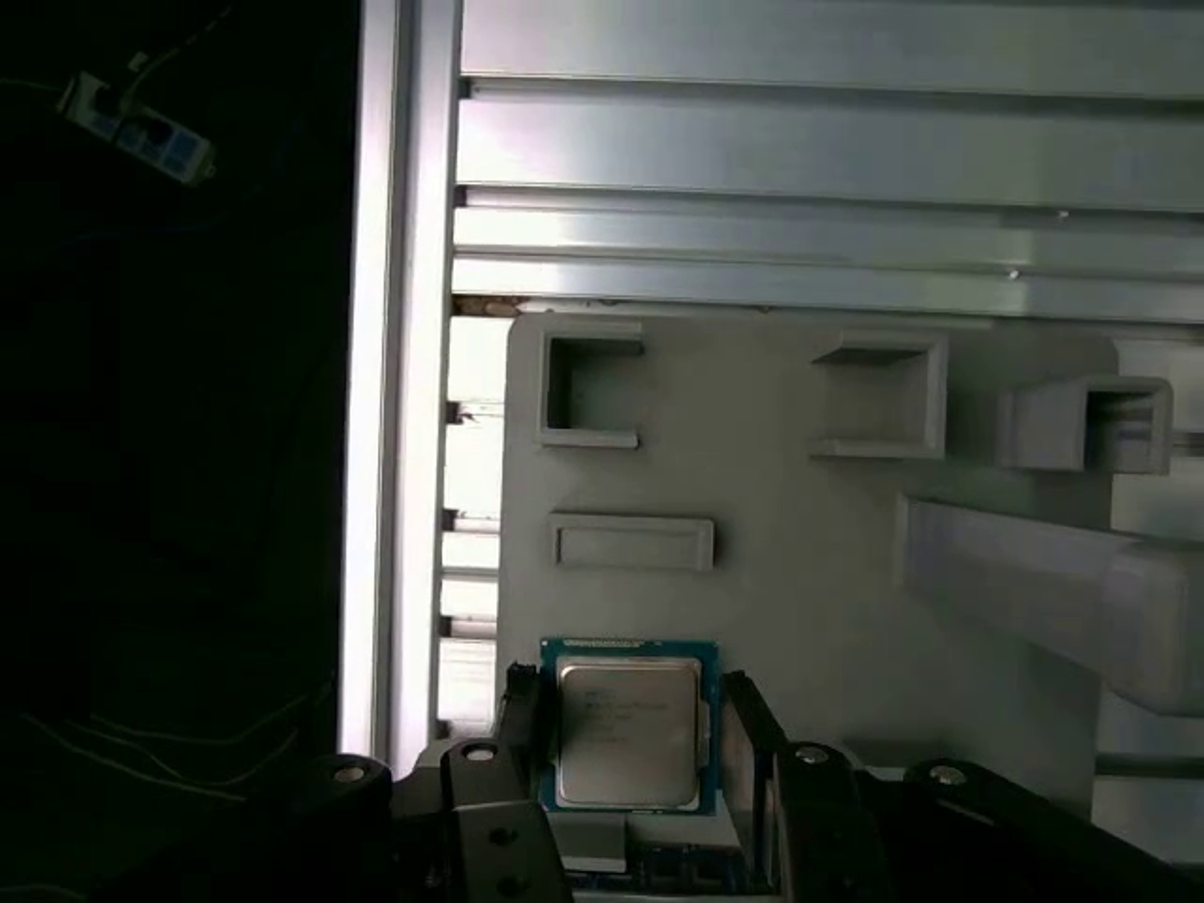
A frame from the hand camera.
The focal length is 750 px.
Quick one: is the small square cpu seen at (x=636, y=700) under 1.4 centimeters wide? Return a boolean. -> False
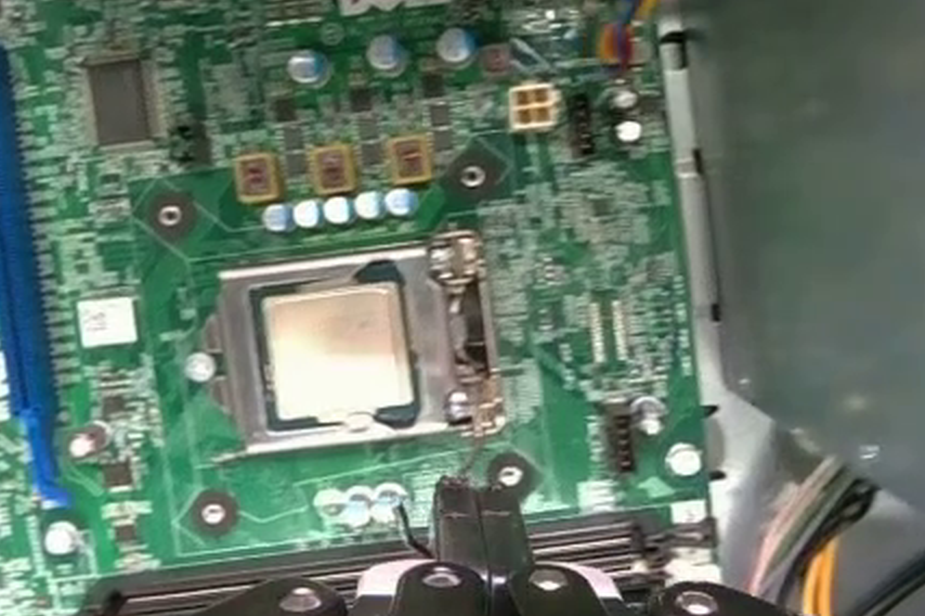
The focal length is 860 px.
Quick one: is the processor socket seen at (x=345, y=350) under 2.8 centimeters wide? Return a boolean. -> False
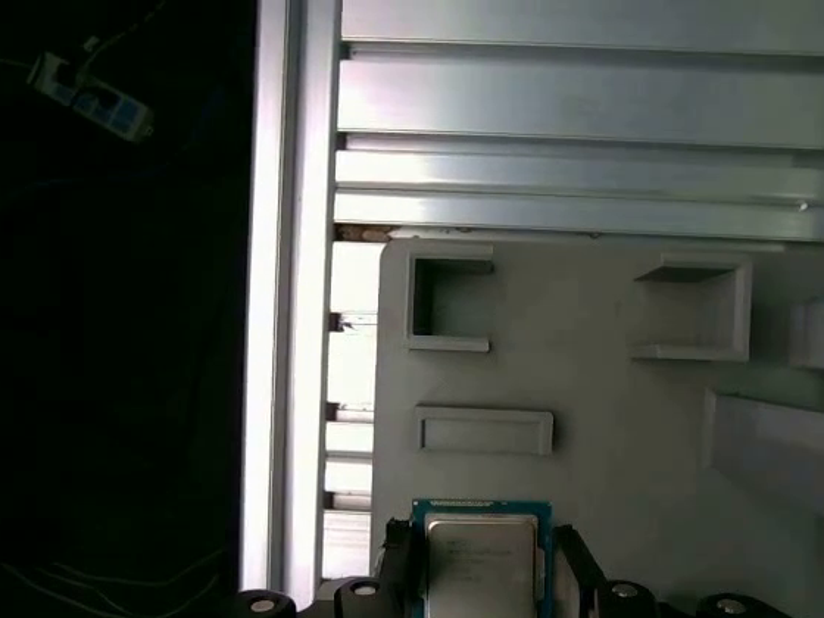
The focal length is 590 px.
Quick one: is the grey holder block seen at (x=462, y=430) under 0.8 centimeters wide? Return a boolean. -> False
